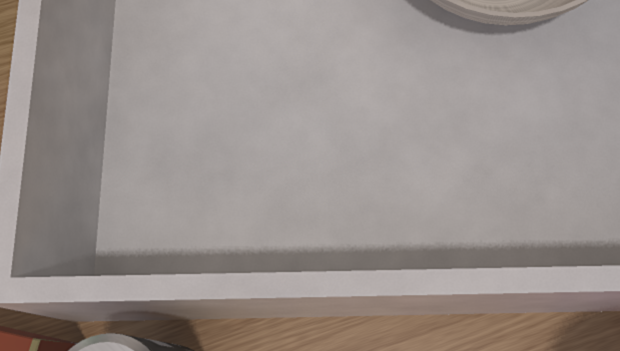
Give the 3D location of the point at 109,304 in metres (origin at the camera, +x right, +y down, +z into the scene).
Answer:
(-0.100, 0.064, 0.375)

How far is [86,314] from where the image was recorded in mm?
428

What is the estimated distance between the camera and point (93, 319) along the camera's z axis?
1.520 ft

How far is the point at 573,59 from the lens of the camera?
1.649 feet

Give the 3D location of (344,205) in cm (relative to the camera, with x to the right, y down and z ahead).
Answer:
(2.3, 2.0, 48.4)

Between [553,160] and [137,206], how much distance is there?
277mm

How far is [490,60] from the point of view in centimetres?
50.6

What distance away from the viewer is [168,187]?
49.4 cm

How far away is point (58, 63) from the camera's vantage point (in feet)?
1.398

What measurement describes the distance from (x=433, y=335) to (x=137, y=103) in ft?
0.825

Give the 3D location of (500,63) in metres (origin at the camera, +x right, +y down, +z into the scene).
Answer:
(0.132, -0.078, 0.505)

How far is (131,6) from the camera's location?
53.1 cm

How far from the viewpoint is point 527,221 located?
475 mm

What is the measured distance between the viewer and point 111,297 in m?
0.359
